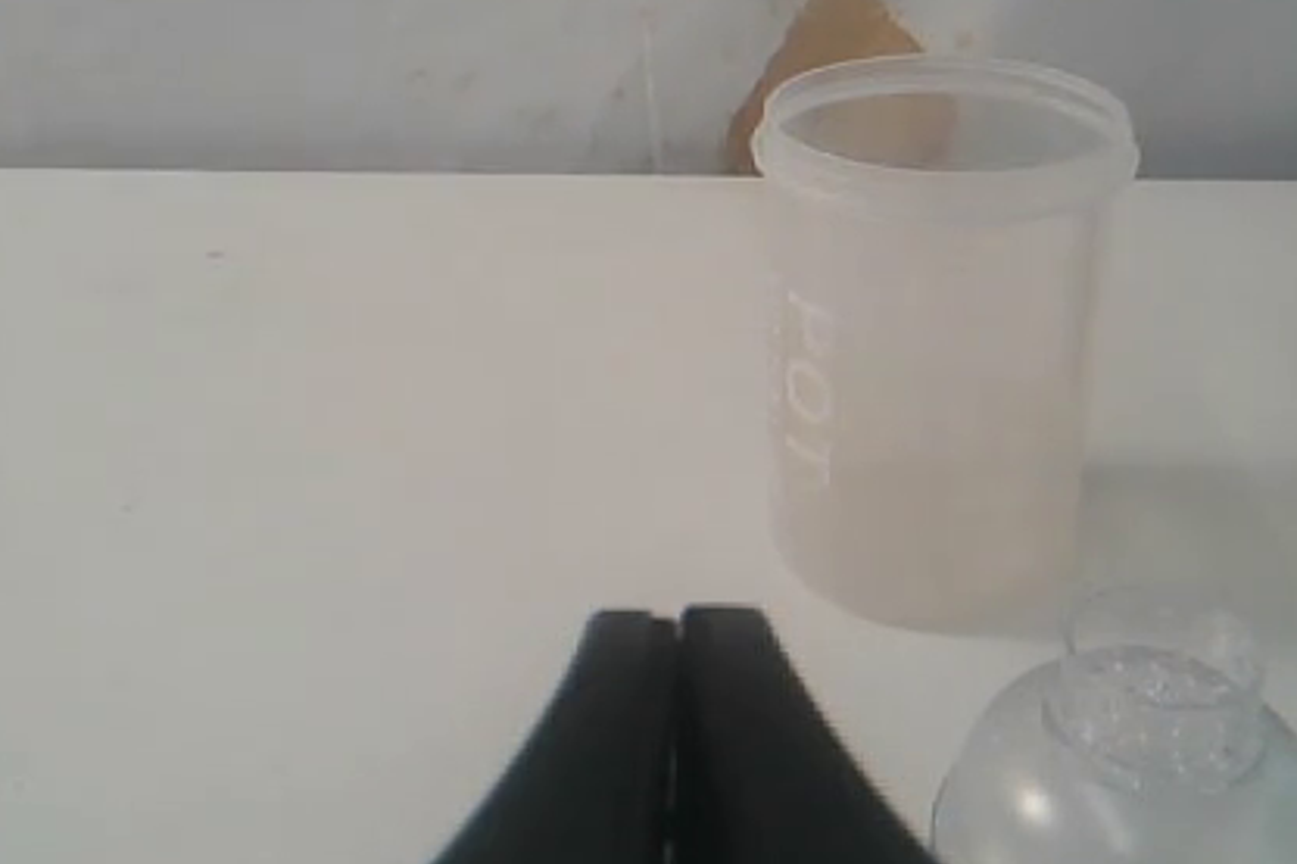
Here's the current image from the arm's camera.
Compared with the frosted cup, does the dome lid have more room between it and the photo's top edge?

yes

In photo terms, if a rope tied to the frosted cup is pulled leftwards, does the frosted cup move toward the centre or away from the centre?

toward the centre

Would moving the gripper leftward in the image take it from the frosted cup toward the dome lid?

no

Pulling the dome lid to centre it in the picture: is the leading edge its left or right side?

left

